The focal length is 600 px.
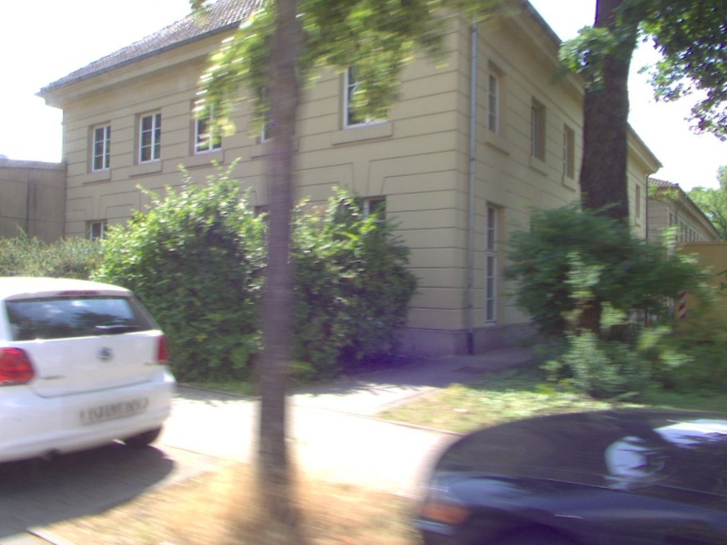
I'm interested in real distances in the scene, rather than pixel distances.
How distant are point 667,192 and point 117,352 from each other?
41718mm

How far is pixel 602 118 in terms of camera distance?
1371cm

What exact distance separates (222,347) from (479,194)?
24.6 feet

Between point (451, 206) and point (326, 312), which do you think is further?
point (451, 206)

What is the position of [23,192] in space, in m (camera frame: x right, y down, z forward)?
(-11.28, -2.56, 18.87)

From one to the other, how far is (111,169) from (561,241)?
14873 millimetres

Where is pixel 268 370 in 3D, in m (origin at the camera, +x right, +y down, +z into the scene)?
(-1.37, 1.34, 8.52)

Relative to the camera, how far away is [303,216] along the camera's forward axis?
368 centimetres

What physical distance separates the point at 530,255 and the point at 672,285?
6.19ft

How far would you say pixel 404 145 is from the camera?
13223 mm

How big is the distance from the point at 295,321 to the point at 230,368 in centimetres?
531

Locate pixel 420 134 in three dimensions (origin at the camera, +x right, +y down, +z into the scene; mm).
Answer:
(1169, -2831, 13030)

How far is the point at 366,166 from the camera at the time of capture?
13706mm

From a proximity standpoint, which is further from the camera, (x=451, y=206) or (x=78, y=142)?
(x=78, y=142)

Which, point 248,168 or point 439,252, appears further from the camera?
point 248,168

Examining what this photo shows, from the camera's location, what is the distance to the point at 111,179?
18.8 metres

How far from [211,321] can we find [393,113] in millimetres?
4582

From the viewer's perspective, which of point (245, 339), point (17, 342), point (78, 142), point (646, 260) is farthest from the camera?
point (78, 142)

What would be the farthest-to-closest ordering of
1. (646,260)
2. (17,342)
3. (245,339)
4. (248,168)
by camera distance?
(248,168), (646,260), (245,339), (17,342)

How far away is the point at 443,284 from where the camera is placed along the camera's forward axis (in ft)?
41.5

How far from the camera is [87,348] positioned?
4147 millimetres

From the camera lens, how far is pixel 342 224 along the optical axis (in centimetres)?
1185

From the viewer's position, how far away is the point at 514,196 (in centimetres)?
1560
